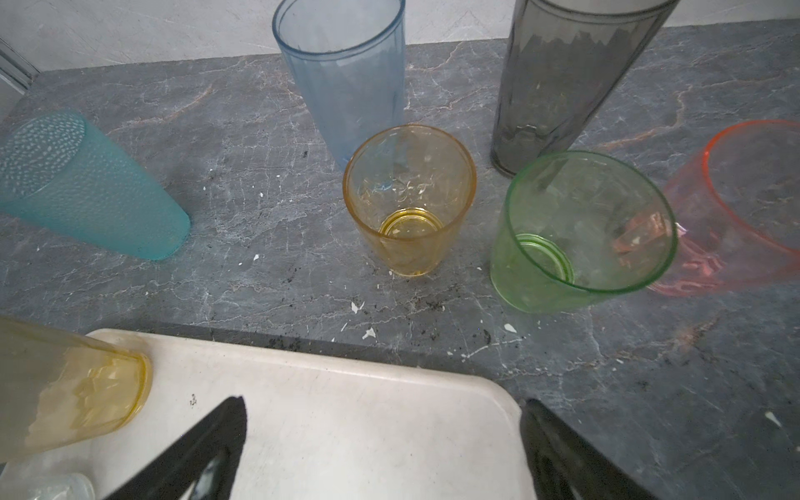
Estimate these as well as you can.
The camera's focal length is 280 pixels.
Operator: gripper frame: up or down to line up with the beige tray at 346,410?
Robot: down
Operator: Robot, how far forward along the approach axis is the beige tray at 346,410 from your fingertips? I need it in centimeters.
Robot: 7.4cm
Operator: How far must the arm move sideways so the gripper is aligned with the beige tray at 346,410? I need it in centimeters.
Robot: left 3.0cm
